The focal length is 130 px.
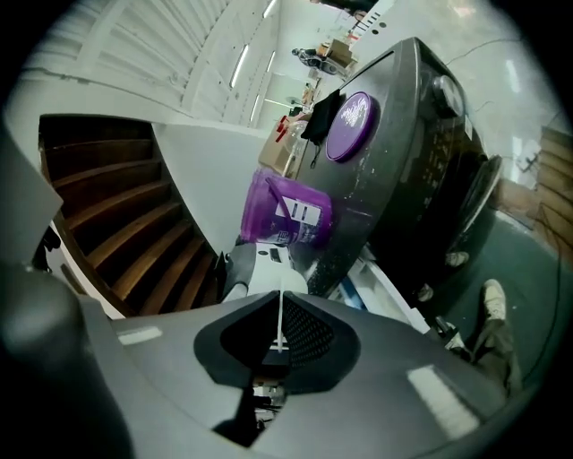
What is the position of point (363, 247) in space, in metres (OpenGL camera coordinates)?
(0.123, -0.035, -0.191)

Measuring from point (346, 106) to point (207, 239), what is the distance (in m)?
1.938

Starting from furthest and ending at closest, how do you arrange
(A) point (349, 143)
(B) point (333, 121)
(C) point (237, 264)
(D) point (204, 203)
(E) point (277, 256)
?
(D) point (204, 203) → (E) point (277, 256) → (C) point (237, 264) → (B) point (333, 121) → (A) point (349, 143)

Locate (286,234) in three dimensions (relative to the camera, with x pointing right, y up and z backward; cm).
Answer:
(0.5, -1.7, -25.4)

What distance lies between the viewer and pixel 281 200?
226 millimetres

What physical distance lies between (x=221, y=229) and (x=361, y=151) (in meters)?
1.746

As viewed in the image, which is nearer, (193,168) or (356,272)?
(356,272)

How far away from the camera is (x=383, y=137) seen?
151 millimetres

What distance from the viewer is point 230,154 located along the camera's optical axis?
4.356 ft

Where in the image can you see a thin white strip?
[279,327]

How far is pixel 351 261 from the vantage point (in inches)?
7.12

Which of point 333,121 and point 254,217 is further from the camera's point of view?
point 333,121

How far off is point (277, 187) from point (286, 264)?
0.462m

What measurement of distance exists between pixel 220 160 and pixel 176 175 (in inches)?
22.18

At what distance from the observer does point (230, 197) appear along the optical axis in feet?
4.949

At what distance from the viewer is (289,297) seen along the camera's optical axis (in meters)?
0.096

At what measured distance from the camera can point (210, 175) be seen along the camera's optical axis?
1.368 m

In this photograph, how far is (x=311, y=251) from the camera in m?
0.315
